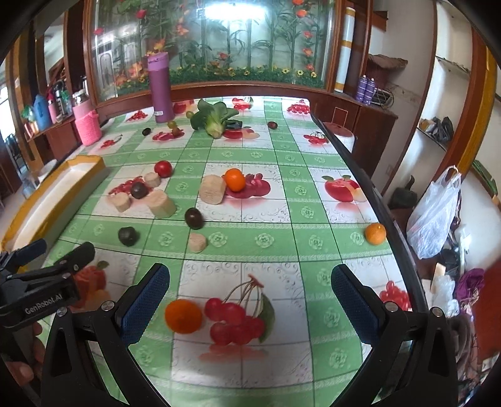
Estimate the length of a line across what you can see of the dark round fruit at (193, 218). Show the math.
Physical size ≈ 2.9 cm
Endpoints: (188, 208), (199, 228)
Apparent size = √((199 − 188)² + (228 − 208)²) = 23 px
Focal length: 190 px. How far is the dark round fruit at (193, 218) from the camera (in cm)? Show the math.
Distance from the camera = focal length × physical size / apparent size = 190 × 2.9 / 23 = 24.0 cm
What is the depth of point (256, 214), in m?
0.267
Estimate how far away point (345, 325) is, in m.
0.160
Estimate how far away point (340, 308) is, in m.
0.175
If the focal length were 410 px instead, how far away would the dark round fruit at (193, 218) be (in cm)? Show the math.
Distance from the camera = focal length × physical size / apparent size = 410 × 2.9 / 23 = 51.7 cm
